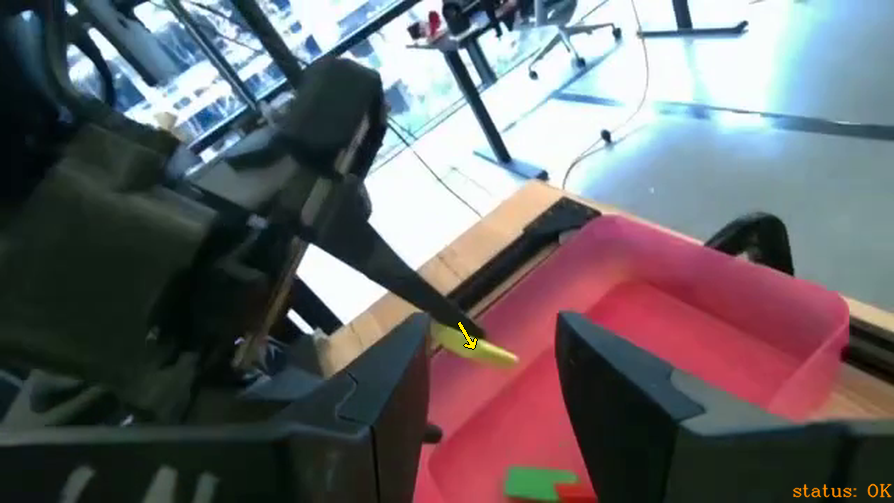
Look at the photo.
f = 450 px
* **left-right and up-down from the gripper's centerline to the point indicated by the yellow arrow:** Left 0 centimetres and down 4 centimetres
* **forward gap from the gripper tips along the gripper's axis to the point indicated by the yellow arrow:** 6 centimetres
